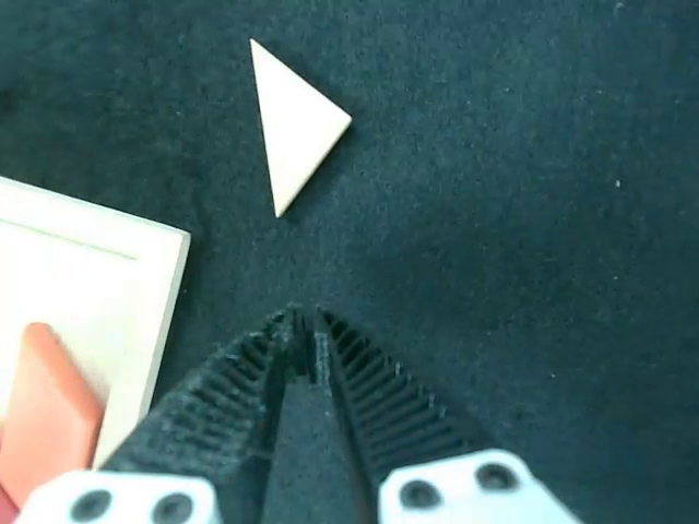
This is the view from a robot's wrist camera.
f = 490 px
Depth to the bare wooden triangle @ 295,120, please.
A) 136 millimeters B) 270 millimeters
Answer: A
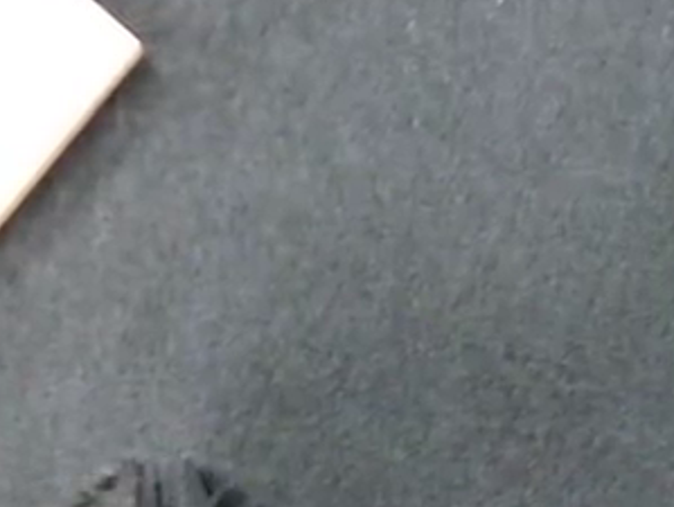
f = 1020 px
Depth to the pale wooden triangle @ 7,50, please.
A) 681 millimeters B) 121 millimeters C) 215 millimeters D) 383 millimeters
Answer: B
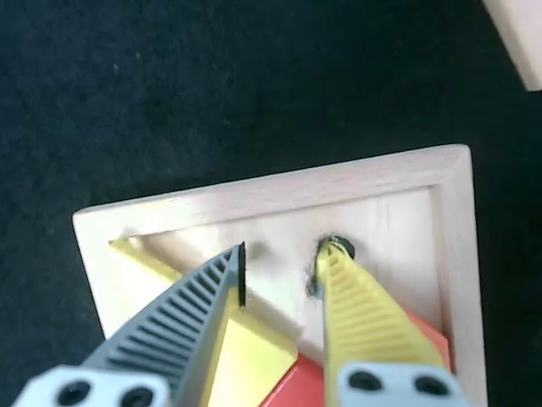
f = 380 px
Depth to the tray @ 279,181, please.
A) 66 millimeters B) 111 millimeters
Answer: B
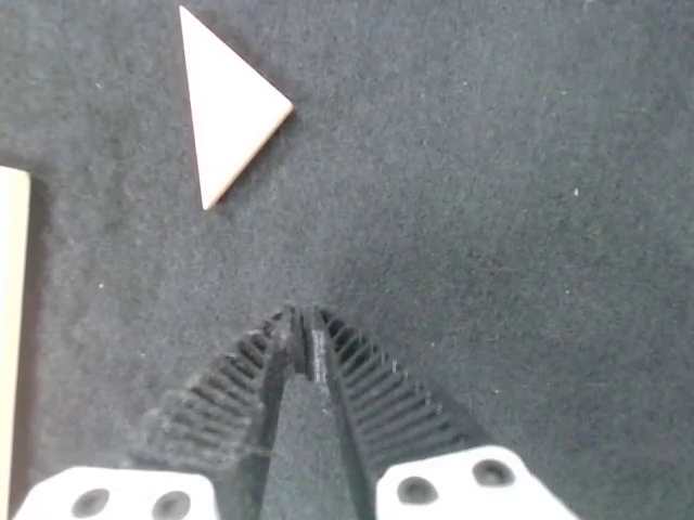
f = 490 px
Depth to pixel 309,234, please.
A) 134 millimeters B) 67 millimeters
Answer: A
